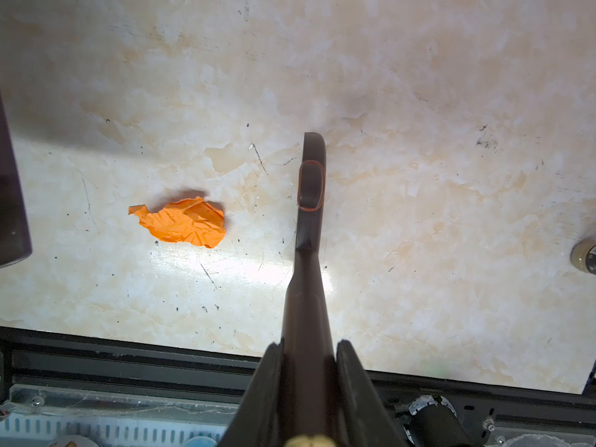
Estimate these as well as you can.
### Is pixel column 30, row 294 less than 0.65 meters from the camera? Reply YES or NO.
YES

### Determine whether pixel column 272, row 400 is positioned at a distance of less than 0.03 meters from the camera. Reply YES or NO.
NO

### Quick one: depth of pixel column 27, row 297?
0.294 meters

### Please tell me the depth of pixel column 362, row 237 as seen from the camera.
0.296 meters

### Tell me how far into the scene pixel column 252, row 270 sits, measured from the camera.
0.299 meters

